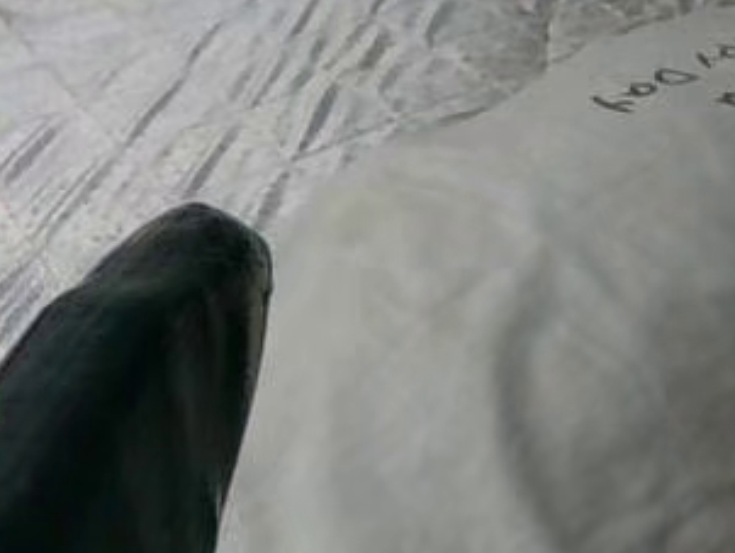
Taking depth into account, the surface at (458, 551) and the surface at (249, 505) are 7.2 centimeters apart.
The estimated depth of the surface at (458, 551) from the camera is 30.3 centimeters.
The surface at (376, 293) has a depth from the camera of 38.5 centimeters.
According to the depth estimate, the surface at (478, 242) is 39.6 centimeters from the camera.
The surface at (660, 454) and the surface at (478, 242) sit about 11.5 centimeters from each other.
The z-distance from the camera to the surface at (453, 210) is 41.9 centimeters.
